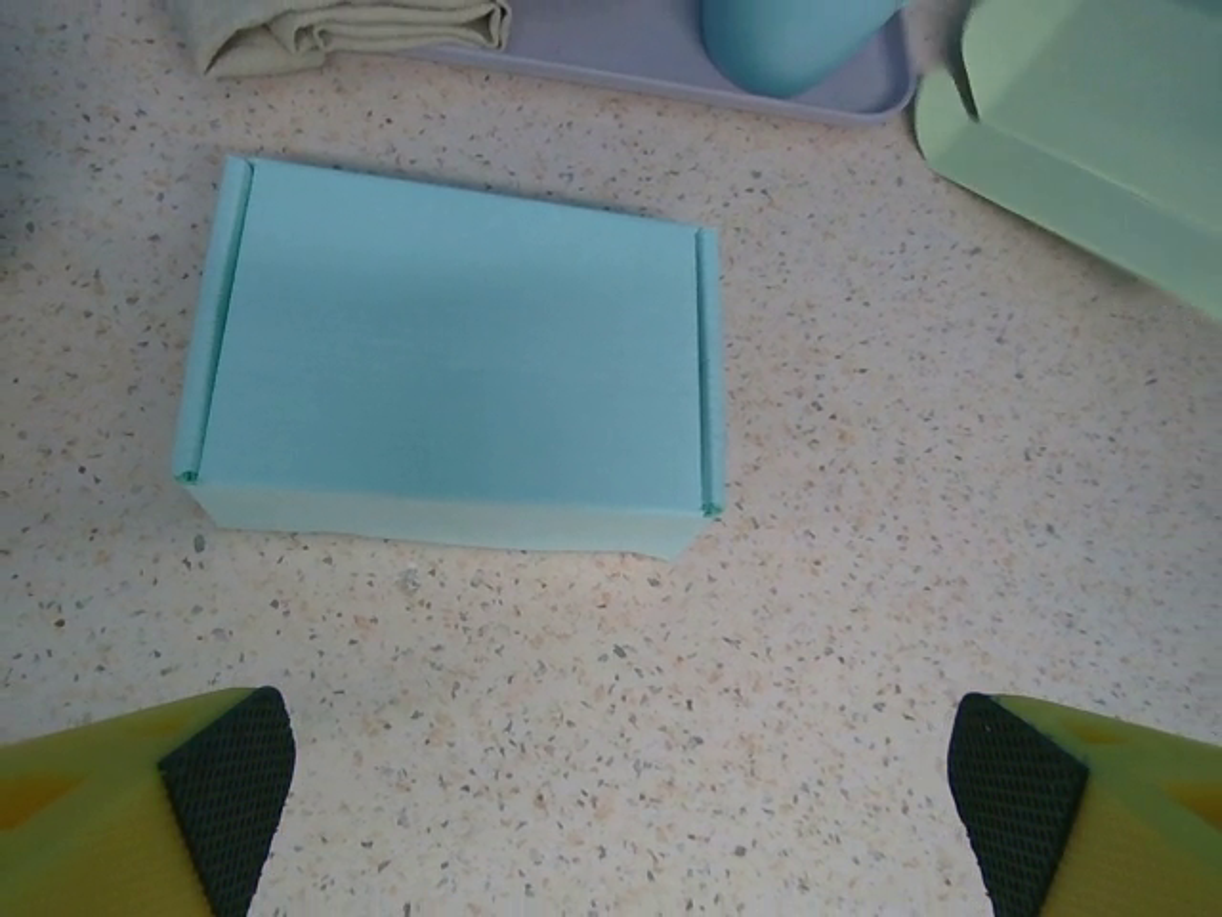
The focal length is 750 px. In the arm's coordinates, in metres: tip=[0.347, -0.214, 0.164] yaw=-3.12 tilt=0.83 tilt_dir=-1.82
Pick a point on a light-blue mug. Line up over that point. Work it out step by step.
Light-blue mug: pixel (774, 46)
Going straight down, the gripper lands at: (489, 711)
Gap right in the picture ≈ 0.094 m
Gap up in the picture ≈ 0.253 m
Picture right, in the arm's axes = (cos(yaw), sin(yaw)) = (cos(-3.12), sin(-3.12)) = (-1.000, -0.022)
Picture up, in the arm's axes = (-sin(yaw), cos(yaw)) = (0.022, -1.000)
Move = gap right × picture right + gap up × picture up = 0.094 × (-1.000, -0.022) + 0.253 × (0.022, -1.000) = (-0.088, -0.255) m
Target = tip + move = (0.347, -0.214) + (-0.088, -0.255) = (0.259, -0.469) m
Length of the move = √((-0.088)² + (-0.255)²) = 0.270 m
Lined up already (within 0.02 m)? 0.270 ≥ 0.02, so no
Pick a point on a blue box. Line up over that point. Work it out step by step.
Blue box: pixel (426, 362)
Going straight down, the gripper lands at: (489, 711)
Gap right in the picture ≈ -0.028 m
Gap up in the picture ≈ 0.097 m
Picture right, in the arm's axes = (cos(yaw), sin(yaw)) = (cos(-3.12), sin(-3.12)) = (-1.000, -0.022)
Picture up, in the arm's axes = (-sin(yaw), cos(yaw)) = (0.022, -1.000)
Move = gap right × picture right + gap up × picture up = -0.028 × (-1.000, -0.022) + 0.097 × (0.022, -1.000) = (0.030, -0.096) m
Target = tip + move = (0.347, -0.214) + (0.030, -0.096) = (0.377, -0.310) m
Length of the move = √(0.030² + (-0.096)²) = 0.101 m
Lined up already (within 0.02 m)? 0.101 ≥ 0.02, so no
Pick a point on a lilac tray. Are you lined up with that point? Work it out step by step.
Lilac tray: pixel (638, 46)
Going straight down, the gripper lands at: (489, 711)
Gap right in the picture ≈ 0.047 m
Gap up in the picture ≈ 0.268 m
Picture right, in the arm's axes = (cos(yaw), sin(yaw)) = (cos(-3.12), sin(-3.12)) = (-1.000, -0.022)
Picture up, in the arm's axes = (-sin(yaw), cos(yaw)) = (0.022, -1.000)
Move = gap right × picture right + gap up × picture up = 0.047 × (-1.000, -0.022) + 0.268 × (0.022, -1.000) = (-0.041, -0.269) m
Target = tip + move = (0.347, -0.214) + (-0.041, -0.269) = (0.306, -0.483) m
Length of the move = √((-0.041)² + (-0.269)²) = 0.272 m
Lined up (within 0.02 m)? 0.272 ≥ 0.02, so no
